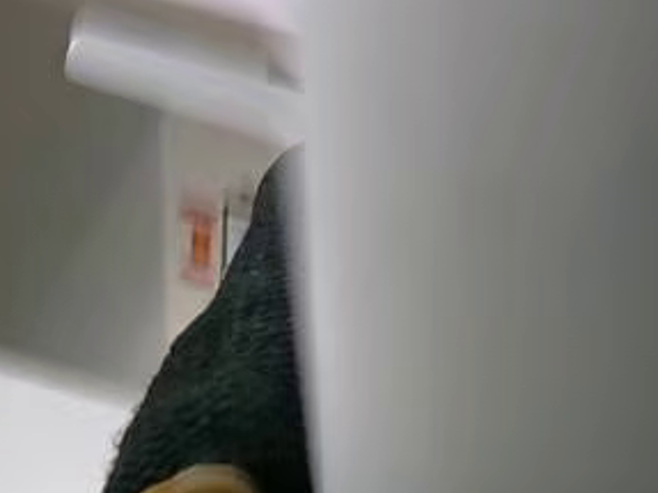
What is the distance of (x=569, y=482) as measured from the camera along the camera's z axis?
6.5cm

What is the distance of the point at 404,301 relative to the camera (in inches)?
2.51

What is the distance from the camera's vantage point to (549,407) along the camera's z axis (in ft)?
0.20

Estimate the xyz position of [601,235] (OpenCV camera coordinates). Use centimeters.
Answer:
(1.7, -0.1, 5.7)

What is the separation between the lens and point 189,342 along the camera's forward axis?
75 millimetres

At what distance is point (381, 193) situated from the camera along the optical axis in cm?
6.2

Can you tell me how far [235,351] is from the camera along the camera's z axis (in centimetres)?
7.2

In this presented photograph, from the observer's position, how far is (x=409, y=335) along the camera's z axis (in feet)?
0.21

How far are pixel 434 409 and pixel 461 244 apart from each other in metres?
0.01

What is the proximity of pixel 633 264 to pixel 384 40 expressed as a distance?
0.069 ft

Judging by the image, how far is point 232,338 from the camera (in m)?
0.07

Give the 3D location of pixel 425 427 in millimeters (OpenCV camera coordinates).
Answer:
(7, 12, 67)

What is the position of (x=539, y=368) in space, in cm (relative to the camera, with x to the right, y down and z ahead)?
(1.4, 0.8, 6.1)

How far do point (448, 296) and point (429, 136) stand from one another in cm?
1.1

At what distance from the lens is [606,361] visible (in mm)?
60
